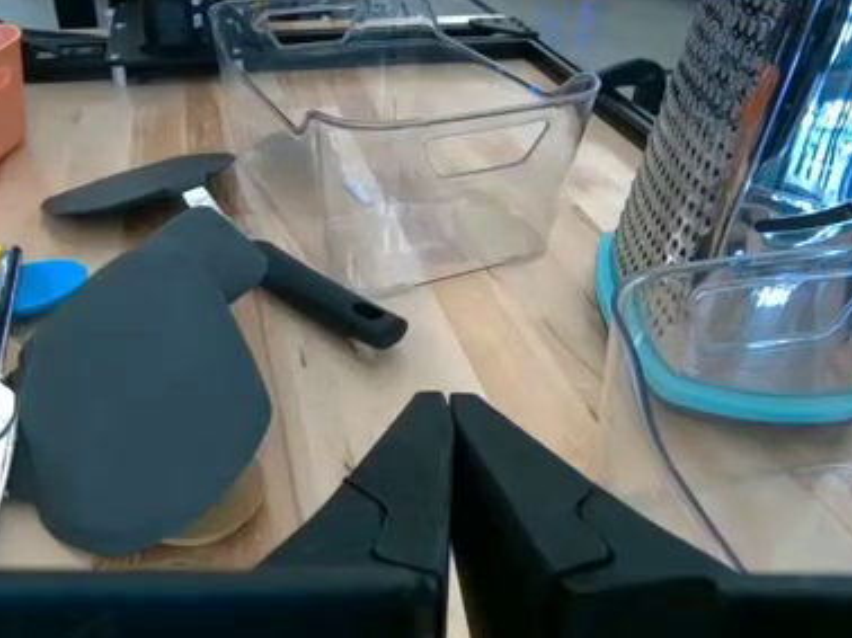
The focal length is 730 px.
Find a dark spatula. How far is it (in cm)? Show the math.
Pixel: (145, 409)
Edge pixels: (37, 504), (228, 313)
Size in pixels = sqrt((228 - 37)^2 + (504 - 313)^2) = 270 px
Real size ≈ 10.3 cm
Distance = focal length * real size / size in pixels = 730 * 10.3 / 270 = 27.8 cm
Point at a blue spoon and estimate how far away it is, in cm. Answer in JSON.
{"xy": [50, 280], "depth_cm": 38.9}
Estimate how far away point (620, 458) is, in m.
0.32
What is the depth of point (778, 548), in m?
0.28
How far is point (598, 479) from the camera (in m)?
0.31
